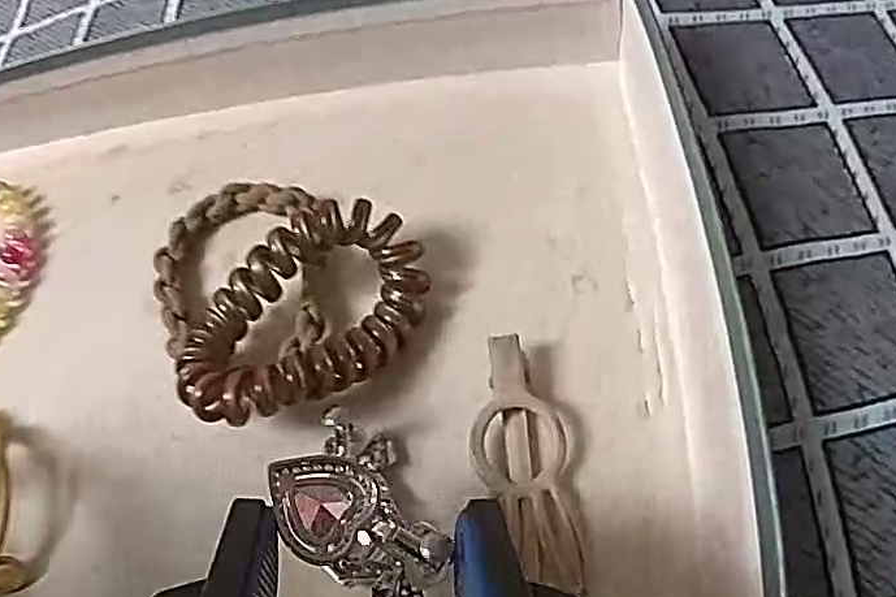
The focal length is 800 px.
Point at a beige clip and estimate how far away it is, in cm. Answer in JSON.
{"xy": [529, 462], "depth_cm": 15.9}
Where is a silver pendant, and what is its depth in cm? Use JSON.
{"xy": [334, 504], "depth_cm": 14.1}
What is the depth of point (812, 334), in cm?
16.0
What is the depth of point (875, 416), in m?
0.15
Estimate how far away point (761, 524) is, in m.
0.12
